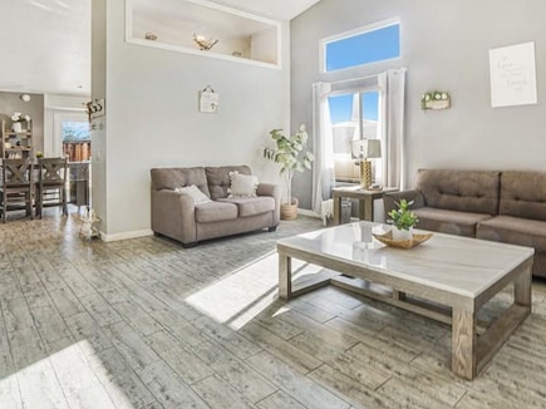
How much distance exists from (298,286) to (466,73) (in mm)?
3187

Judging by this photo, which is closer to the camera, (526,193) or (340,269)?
(340,269)

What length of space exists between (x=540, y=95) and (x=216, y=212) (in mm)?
3647

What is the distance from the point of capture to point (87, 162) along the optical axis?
736cm

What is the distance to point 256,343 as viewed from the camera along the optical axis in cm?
216

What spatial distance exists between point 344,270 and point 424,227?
1.79 m

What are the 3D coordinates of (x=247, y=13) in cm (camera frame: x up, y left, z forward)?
(298, 38, 570)

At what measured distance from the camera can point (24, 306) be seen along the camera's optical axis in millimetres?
2760

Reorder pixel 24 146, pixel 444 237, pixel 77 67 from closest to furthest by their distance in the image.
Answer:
pixel 444 237
pixel 77 67
pixel 24 146

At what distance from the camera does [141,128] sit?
4.79 metres

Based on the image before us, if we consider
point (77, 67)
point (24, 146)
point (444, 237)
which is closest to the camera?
point (444, 237)

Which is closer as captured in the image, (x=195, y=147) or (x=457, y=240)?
(x=457, y=240)

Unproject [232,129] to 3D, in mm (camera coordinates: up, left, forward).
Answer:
(1147, 600, 5697)

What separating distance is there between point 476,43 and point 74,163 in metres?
6.81

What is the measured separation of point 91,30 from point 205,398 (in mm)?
5443

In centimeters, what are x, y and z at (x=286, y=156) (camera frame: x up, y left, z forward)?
(76, -23, 583)

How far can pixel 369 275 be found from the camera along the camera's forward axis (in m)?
2.11

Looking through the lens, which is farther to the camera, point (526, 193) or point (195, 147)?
point (195, 147)

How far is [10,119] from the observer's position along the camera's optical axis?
342 inches

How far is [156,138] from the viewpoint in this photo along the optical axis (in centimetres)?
494

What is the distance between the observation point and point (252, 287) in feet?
9.88

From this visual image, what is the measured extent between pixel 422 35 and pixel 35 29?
5.42 m

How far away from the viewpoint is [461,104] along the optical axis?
420cm
